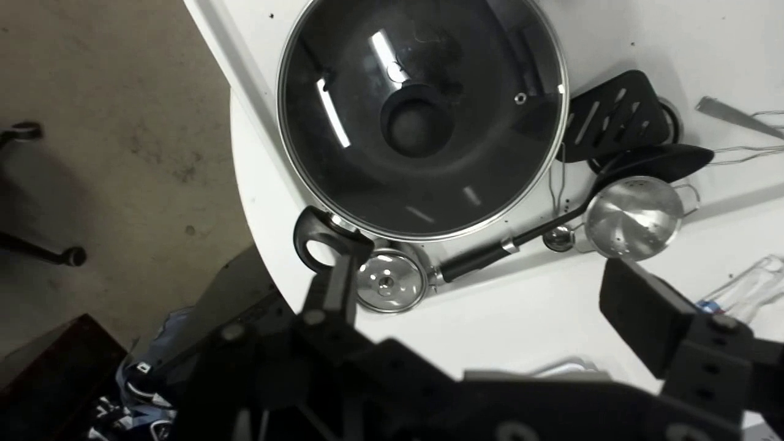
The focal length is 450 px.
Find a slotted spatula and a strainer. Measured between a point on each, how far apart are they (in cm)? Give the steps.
Slotted spatula: pixel (618, 116), depth ≈ 45.1 cm
Strainer: pixel (634, 217), depth ≈ 46.4 cm
Gap across the image ≈ 10.4 cm
Depth gap = 46.4 − 45.1 = 1.3 cm
Total distance = √(gap across the image² + depth gap²) = √(10.4² + 1.3²) = 10.5 cm
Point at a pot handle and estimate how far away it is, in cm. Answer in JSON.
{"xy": [301, 236], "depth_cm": 44.8}
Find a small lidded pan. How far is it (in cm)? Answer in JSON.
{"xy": [388, 283], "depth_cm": 53.7}
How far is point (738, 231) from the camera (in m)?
0.494
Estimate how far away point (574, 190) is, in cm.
52.1
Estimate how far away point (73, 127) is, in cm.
132.8
